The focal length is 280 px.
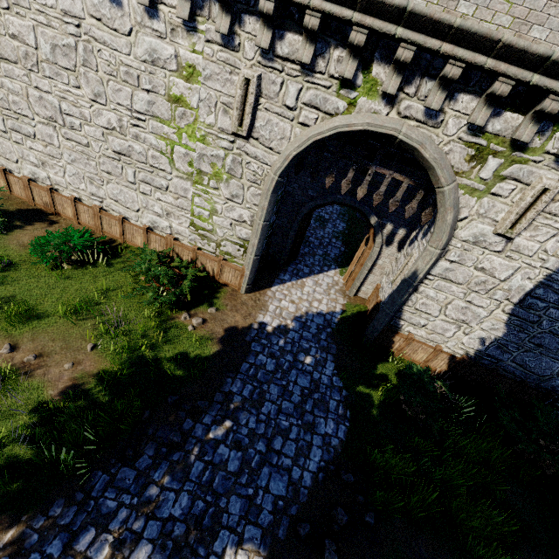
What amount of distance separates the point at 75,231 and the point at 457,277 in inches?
490

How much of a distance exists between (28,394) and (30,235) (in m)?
6.36

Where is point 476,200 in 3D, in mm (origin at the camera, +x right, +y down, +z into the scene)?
(4908, -1970, 6965)

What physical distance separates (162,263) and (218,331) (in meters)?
2.97

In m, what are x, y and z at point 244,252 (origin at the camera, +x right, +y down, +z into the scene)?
(-1.24, -0.93, 9.80)

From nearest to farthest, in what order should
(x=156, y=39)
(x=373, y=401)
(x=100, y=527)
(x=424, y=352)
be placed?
(x=100, y=527) → (x=156, y=39) → (x=373, y=401) → (x=424, y=352)

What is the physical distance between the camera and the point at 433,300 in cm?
879

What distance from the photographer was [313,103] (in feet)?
22.2

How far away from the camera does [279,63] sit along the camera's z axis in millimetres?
6527

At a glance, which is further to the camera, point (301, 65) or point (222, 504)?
point (301, 65)

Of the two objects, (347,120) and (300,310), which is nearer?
(347,120)

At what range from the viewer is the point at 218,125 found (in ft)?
25.1

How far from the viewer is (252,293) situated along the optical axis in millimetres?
10750

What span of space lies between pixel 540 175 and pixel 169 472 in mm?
10433

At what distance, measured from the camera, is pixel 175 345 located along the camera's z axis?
321 inches

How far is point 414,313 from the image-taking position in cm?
924

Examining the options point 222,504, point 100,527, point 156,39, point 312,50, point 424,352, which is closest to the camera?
point 100,527

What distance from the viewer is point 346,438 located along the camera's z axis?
293 inches

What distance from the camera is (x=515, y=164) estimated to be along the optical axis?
20.9 feet

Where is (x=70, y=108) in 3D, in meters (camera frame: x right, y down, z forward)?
(-6.46, -5.27, 8.62)

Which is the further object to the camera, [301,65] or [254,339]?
[254,339]

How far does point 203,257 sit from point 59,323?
15.1 ft

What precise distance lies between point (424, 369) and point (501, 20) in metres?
8.28
